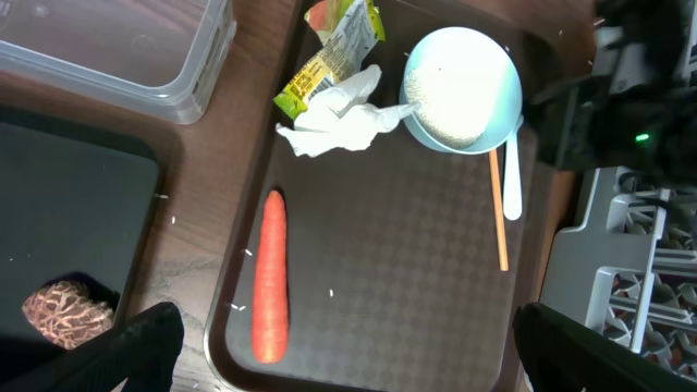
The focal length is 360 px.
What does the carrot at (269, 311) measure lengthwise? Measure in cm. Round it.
around 14 cm
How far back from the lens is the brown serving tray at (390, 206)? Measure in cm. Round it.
around 34 cm
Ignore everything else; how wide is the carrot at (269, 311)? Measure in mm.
around 25 mm
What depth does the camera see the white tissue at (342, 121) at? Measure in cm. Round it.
around 31 cm
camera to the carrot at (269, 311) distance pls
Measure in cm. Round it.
around 29 cm
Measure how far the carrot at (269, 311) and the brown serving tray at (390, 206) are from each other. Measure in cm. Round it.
around 15 cm
